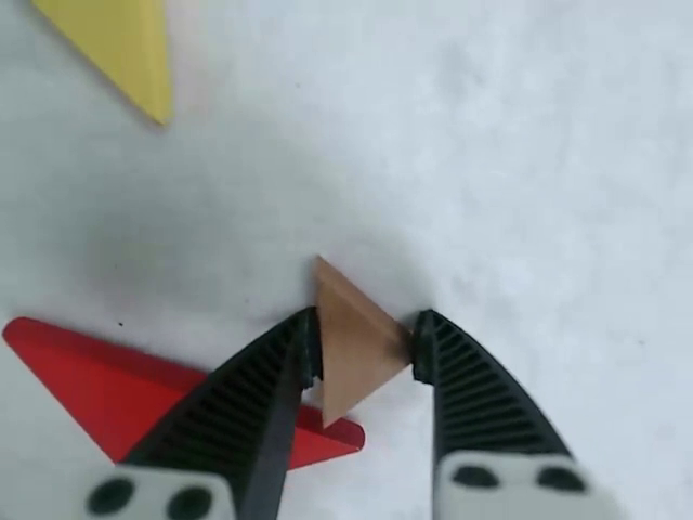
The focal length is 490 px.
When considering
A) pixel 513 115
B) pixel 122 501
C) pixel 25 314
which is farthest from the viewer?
pixel 25 314

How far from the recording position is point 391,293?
0.114 metres

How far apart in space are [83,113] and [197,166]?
0.024 m

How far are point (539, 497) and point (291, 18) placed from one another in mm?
89

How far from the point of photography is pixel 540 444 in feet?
0.270

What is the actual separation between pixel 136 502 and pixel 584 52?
0.104 m

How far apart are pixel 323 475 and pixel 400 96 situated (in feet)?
0.356

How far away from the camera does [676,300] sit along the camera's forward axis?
0.360ft

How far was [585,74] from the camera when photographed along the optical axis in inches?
3.54

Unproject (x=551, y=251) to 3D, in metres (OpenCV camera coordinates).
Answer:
(0.042, -0.002, 0.106)

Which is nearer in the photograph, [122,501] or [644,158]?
[122,501]

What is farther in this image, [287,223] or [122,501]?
[287,223]

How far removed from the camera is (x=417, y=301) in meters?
0.114

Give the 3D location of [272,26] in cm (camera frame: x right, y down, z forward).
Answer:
(-1.6, -4.3, 9.0)

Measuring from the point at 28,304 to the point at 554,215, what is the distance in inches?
5.01

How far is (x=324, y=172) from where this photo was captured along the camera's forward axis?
102mm

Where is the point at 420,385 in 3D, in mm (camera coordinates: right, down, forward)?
(16, 32, 126)

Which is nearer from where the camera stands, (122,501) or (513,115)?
(122,501)

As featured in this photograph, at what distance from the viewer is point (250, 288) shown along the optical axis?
116mm

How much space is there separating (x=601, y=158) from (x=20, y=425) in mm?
170

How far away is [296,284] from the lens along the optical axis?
0.375 ft

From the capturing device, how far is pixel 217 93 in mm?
96

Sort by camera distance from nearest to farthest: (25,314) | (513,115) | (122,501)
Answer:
(122,501)
(513,115)
(25,314)
